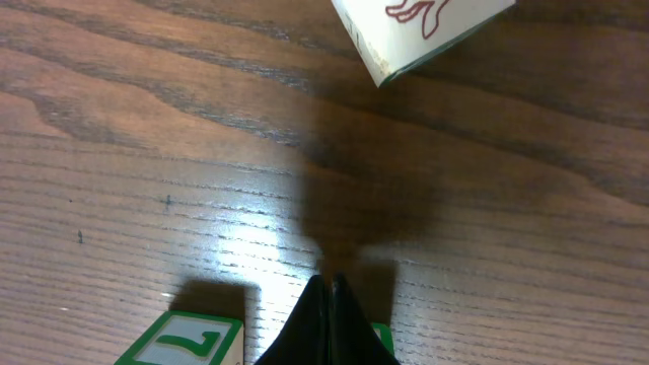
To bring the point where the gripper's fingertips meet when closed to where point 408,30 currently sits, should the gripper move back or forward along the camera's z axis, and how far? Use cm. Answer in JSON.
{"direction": "back", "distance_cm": 2.7}

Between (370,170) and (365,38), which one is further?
(370,170)

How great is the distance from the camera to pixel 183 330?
110mm

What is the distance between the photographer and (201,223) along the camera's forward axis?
0.371 feet

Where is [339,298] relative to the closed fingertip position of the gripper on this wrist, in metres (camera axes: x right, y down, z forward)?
(0.004, -0.008, -0.019)

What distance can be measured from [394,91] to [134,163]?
8.9cm

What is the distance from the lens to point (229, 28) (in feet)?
0.33

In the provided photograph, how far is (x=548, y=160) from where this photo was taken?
9.7cm

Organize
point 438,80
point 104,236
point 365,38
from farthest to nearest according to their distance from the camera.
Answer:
point 104,236, point 438,80, point 365,38

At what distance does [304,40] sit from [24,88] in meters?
0.10

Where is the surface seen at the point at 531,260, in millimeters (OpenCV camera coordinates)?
(67, 25, 104)

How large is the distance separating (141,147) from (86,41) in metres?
0.04

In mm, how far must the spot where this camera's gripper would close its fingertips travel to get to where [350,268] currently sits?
19

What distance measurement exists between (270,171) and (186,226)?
1.43 inches

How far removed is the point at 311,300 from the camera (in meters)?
0.07

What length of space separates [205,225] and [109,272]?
0.143 ft

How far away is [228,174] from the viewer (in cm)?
10.9

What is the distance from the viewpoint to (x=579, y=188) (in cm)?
9.8

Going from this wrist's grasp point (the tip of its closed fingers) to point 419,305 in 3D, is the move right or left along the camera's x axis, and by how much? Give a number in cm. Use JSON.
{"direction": "right", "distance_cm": 3.3}

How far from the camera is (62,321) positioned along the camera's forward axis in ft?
0.42

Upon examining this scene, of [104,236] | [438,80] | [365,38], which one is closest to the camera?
[365,38]

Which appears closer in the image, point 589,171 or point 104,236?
point 589,171

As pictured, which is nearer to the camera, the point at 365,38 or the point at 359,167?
the point at 365,38

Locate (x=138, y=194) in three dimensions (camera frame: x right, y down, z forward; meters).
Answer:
(-0.063, 0.005, 0.113)

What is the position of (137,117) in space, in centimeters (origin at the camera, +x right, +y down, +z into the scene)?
(-6.1, -2.1, 10.8)

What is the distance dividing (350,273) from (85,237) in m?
0.10

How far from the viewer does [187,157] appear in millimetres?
109
